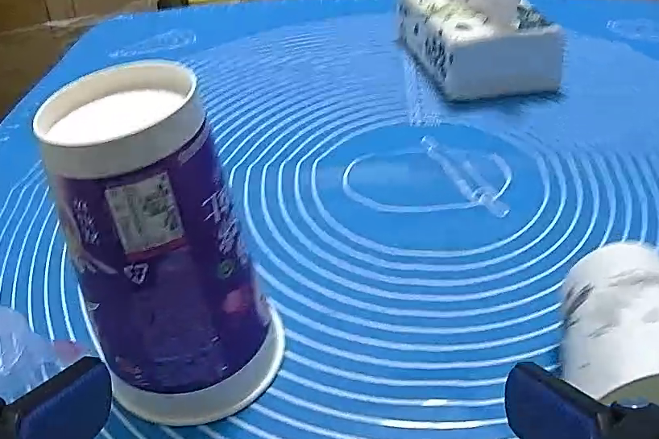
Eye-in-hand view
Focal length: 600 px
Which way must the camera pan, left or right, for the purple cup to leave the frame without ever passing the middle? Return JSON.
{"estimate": "right"}

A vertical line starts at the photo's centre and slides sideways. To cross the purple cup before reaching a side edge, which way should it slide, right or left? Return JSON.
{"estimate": "left"}

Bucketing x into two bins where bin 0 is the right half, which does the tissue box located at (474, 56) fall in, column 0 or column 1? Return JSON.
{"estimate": "column 0"}

